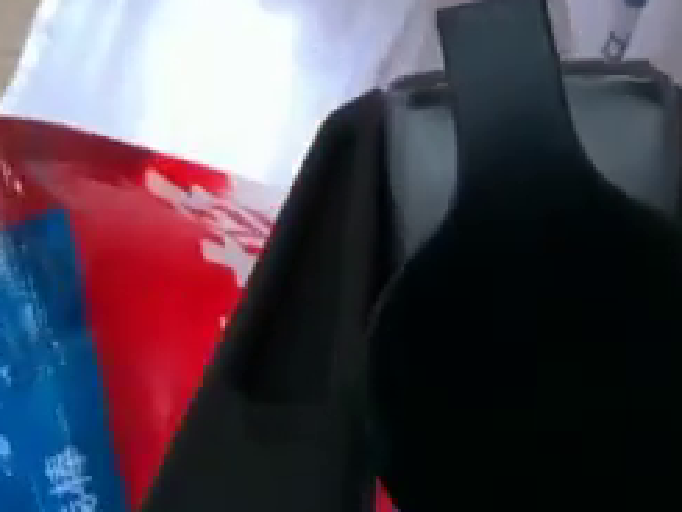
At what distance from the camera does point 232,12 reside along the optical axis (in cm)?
25.5

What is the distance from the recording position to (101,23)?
10.07 inches

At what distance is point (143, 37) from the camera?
10.20 inches

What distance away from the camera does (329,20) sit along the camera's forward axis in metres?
0.248

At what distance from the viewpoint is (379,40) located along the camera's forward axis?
0.246m

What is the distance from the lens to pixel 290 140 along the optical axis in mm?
251

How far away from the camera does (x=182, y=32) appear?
258mm
